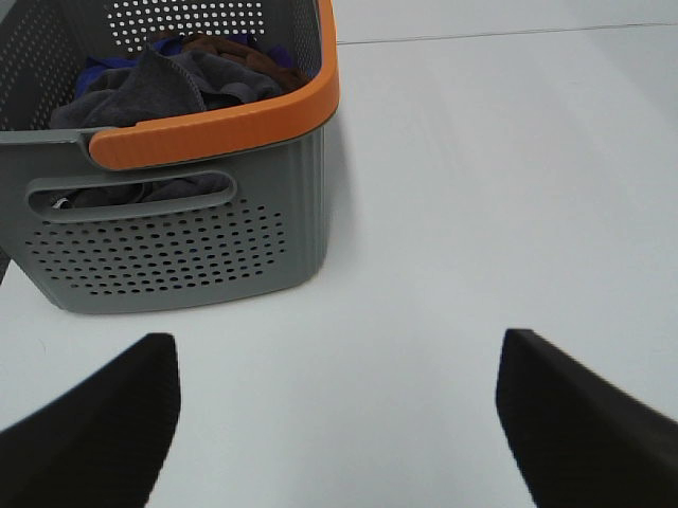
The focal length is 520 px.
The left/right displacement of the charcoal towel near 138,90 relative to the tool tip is 15.8 cm to the left.
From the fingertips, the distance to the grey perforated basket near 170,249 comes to 26.8 cm.
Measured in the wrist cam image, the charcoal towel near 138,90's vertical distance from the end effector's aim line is 2.7 cm up.
